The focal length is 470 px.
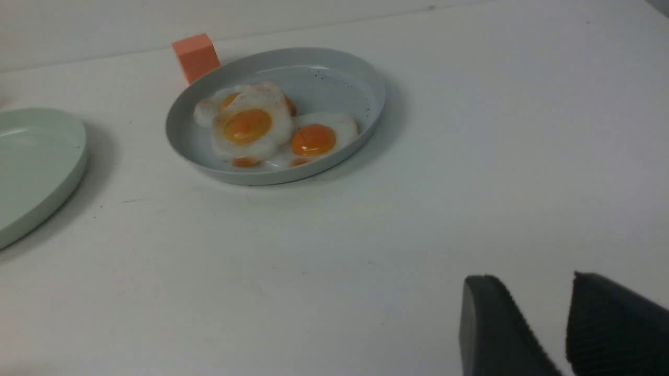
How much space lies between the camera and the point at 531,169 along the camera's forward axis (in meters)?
0.329

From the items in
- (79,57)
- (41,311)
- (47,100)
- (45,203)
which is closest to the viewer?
(41,311)

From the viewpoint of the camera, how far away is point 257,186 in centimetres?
35.3

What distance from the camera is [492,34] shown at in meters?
0.473

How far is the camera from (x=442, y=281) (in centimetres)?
27.2

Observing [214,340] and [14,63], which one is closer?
[214,340]

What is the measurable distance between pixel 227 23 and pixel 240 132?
0.744 ft

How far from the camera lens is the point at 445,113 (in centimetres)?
38.8

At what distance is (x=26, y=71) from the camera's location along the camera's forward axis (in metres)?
0.546

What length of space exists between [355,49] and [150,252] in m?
0.290

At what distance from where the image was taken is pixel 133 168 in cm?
38.6

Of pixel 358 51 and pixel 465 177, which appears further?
pixel 358 51

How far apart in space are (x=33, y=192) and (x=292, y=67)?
0.813 feet

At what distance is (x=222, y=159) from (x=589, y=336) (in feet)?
1.036

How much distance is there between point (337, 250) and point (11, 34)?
0.495 m

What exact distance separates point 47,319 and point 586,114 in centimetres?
39.8

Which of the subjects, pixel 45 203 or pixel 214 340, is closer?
pixel 214 340

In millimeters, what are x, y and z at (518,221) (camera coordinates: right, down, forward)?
(109, 15, 298)

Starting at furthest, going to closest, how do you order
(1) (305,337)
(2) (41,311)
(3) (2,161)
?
(3) (2,161), (2) (41,311), (1) (305,337)

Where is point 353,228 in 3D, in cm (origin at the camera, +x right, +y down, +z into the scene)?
(0.6, 2.1, 31.0)

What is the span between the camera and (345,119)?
389mm

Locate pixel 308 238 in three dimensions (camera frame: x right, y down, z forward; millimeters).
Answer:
(-23, 28, 309)

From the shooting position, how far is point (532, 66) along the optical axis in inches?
16.63
